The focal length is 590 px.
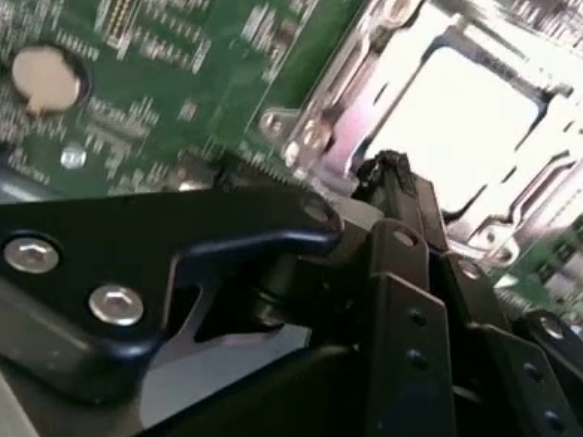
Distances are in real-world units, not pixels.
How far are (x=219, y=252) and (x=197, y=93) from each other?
10.7 centimetres

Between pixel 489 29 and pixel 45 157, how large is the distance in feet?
0.495

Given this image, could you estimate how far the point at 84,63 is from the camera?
192 mm

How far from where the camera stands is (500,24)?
0.168 meters

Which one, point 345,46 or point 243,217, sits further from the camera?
point 345,46

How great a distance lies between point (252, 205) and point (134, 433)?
4.8 cm

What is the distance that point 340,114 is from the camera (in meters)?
0.183

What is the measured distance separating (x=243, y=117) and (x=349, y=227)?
82 millimetres

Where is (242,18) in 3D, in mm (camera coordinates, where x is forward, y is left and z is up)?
(179, 14, 59)

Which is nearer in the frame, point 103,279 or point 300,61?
point 103,279

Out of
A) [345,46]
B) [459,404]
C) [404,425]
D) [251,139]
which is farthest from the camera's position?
[251,139]

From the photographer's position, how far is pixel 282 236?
107 mm

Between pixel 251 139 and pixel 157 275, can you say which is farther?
pixel 251 139

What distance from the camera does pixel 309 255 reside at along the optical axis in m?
0.112

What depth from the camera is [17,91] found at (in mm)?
197

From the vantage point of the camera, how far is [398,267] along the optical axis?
4.27 inches

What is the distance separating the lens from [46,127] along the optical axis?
0.671 feet

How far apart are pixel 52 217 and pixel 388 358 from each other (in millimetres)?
51

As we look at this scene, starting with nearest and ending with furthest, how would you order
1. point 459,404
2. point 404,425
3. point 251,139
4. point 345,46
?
point 404,425
point 459,404
point 345,46
point 251,139

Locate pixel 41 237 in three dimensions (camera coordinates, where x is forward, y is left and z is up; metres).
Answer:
(0.082, 0.033, -0.003)

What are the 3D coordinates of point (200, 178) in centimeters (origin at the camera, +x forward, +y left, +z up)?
(19.0, 2.8, 1.3)

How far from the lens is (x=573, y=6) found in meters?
0.163

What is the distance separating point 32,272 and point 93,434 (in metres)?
0.021
